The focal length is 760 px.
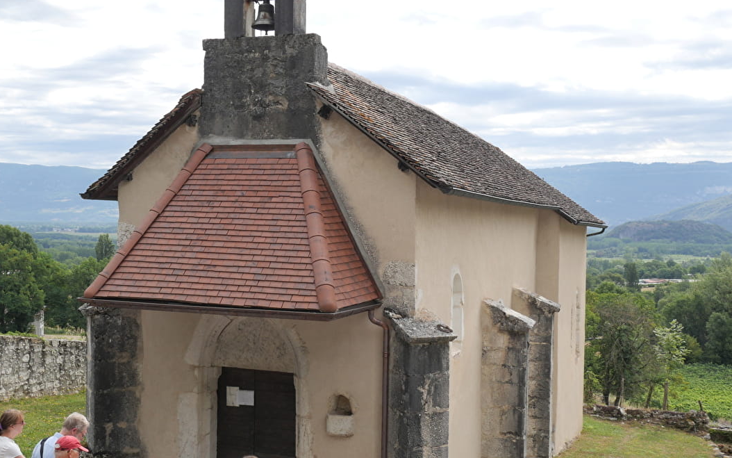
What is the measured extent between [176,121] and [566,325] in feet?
42.5

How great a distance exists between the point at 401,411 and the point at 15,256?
187 feet

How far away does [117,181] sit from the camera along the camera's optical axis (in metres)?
12.9

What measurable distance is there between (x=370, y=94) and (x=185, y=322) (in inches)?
221

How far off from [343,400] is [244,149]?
423 centimetres

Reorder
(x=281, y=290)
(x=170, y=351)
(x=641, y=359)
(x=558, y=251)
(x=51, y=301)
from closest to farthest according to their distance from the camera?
(x=281, y=290) → (x=170, y=351) → (x=558, y=251) → (x=641, y=359) → (x=51, y=301)

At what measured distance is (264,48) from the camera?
39.2 feet

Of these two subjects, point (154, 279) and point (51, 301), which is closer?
point (154, 279)

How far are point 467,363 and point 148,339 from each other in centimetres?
544

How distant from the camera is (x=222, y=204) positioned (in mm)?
11411

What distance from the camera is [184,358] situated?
38.8 feet

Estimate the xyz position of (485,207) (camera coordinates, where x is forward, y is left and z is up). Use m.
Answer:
(14.85, -2.31, 0.42)

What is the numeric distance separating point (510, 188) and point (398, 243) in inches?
202

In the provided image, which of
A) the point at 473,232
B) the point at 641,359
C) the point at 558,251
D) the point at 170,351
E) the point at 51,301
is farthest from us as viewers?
the point at 51,301

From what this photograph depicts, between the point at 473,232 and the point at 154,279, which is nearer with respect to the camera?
the point at 154,279

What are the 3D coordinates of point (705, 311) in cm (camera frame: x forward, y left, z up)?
(7299, -3166, -763)

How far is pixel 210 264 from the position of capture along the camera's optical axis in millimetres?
10565

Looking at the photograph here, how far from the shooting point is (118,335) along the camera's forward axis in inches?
471

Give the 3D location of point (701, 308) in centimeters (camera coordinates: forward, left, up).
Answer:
(7347, -3149, -749)

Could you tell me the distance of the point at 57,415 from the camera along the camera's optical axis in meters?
18.9

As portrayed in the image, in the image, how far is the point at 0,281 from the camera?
5815cm

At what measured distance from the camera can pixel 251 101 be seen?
12.1m

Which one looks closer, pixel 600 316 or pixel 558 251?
pixel 558 251
